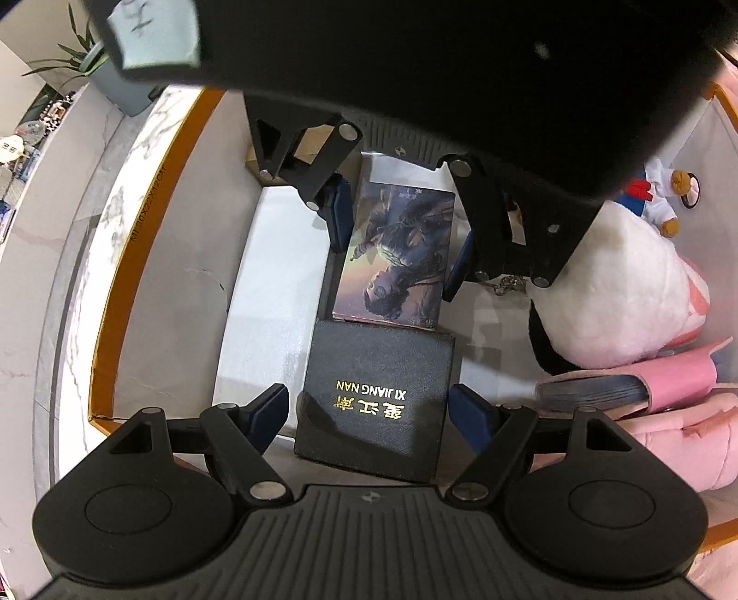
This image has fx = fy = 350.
Q1. Depth-wise, the spot at pixel (265, 332) or the spot at pixel (260, 543): which comes first?
A1. The spot at pixel (260, 543)

Q2. Please tell me whether the black box near (377, 369) or the flat white box near (277, 285) is farther from the camera.
A2. The flat white box

Q3. What's the extra depth of the spot at pixel (252, 258) beyond the spot at pixel (426, 364)?
A3. 2.4 in

Q4. Which sits closer to the camera, the spot at pixel (590, 442) or the spot at pixel (258, 307), in this frame?
A4. The spot at pixel (590, 442)

Q5. Depth to the spot at pixel (433, 380), please.
A5. 5.0 in

Q6. dist the black box near (377, 369) to the flat white box near (277, 285)?
A6. 3.3 in

